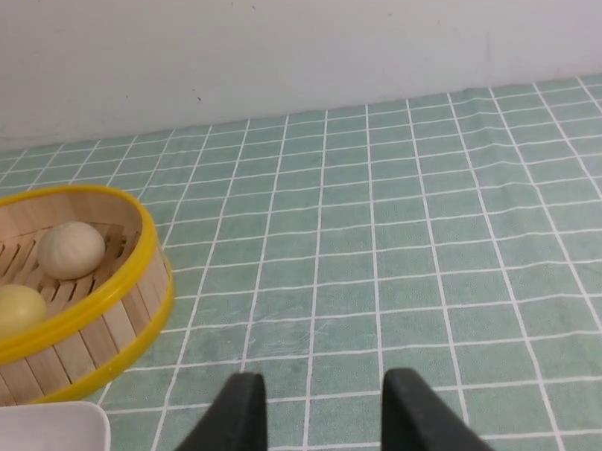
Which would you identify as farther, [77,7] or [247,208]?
[77,7]

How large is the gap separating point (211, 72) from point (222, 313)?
38.2cm

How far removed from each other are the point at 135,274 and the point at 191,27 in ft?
1.285

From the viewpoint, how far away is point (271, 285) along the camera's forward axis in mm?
545

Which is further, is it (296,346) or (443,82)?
(443,82)

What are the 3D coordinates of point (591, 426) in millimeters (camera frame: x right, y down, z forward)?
(165, 114, 383)

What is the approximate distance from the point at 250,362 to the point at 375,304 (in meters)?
0.104

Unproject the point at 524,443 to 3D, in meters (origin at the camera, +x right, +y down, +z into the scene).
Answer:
(0.126, 0.124, 0.380)

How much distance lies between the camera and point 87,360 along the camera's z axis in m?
0.463

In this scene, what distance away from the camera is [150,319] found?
0.505 metres

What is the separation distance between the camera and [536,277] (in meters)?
0.500

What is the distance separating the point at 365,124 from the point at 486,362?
1.310 feet

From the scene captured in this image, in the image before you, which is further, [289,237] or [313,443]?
[289,237]

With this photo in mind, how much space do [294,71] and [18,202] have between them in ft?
1.157

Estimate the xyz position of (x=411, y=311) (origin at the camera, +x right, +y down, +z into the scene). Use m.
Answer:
(0.080, 0.063, 0.490)

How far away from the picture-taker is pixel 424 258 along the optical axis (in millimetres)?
543

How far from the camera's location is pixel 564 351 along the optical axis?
17.08 inches

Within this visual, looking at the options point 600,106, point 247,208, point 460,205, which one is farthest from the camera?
point 600,106

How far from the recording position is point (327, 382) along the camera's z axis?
1.460 ft

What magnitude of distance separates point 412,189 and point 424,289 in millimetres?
151

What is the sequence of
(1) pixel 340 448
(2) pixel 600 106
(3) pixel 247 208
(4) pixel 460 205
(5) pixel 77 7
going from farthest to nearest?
(5) pixel 77 7, (2) pixel 600 106, (3) pixel 247 208, (4) pixel 460 205, (1) pixel 340 448

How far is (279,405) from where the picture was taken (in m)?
0.434

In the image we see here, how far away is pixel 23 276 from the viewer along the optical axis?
0.564 meters
